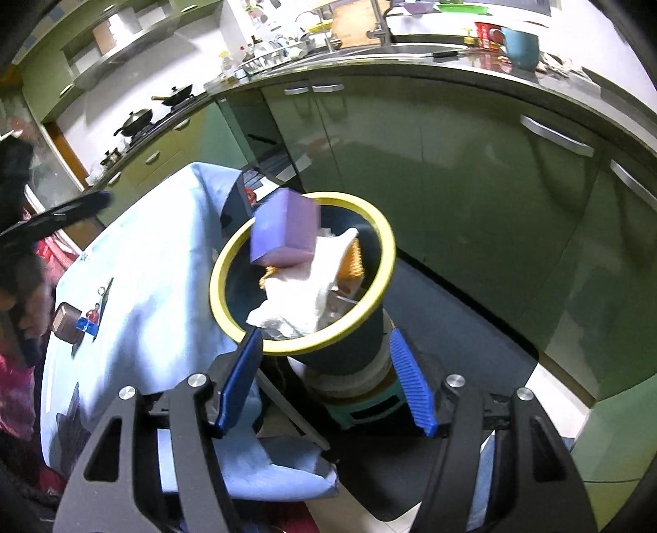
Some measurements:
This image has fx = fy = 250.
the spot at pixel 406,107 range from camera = 47cm.
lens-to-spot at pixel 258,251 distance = 29cm.
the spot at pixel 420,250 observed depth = 86cm.
